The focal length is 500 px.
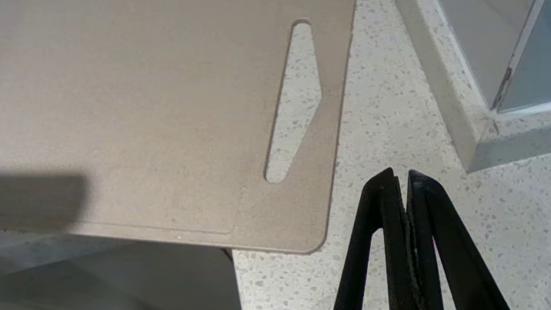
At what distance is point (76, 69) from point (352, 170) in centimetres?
27.6

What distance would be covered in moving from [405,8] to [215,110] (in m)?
0.210

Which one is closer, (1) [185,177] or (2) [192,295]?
(1) [185,177]

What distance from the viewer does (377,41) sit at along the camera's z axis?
49.3 centimetres

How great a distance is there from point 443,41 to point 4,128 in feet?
1.295

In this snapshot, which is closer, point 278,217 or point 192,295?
point 278,217

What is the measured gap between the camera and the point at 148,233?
1.372ft

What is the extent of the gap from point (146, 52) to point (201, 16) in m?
0.066

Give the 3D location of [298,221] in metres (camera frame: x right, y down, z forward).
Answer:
(0.019, 0.055, 0.411)

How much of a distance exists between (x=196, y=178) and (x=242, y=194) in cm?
4.2

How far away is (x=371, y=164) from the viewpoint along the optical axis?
0.434 m

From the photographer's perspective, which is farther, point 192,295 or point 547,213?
point 192,295

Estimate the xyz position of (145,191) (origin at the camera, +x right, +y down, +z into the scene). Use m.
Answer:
(-0.108, 0.032, 0.436)

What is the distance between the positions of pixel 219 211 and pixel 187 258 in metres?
0.115

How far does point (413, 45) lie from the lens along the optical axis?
483 mm

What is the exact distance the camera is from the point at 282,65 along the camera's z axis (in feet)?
1.601

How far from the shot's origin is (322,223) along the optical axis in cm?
40.7

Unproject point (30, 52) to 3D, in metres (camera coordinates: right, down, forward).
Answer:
(-0.228, -0.095, 0.516)

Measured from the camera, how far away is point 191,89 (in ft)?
1.580

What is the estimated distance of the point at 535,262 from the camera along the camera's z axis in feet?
1.249

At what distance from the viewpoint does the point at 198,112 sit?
0.469 meters
